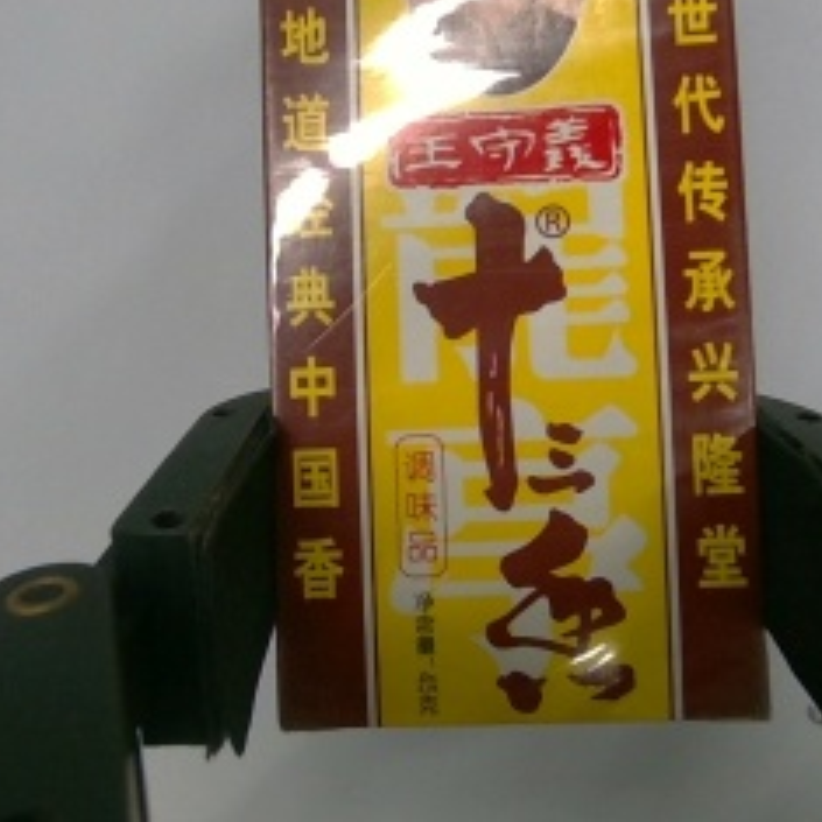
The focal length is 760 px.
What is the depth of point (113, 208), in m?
0.167
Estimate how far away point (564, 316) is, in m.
0.082
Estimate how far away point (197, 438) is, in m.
0.083
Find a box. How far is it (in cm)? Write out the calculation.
Pixel: (515, 383)
Edges: (274, 356), (750, 345)
Size in pixels = √((750 - 274)² + (356 - 345)²) = 476 px
True size ≈ 5.2 cm
Depth = focal length × true size / size in pixels = 760 × 5.2 / 476 = 8.3 cm
